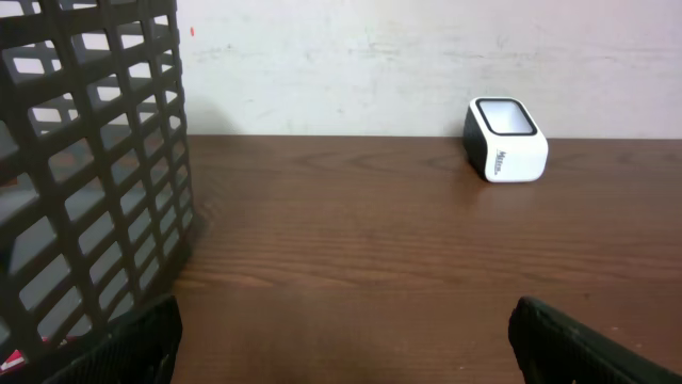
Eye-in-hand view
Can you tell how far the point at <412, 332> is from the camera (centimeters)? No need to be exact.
28 cm
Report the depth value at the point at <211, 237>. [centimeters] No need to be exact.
37 cm
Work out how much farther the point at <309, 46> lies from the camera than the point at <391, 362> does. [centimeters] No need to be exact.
28 cm
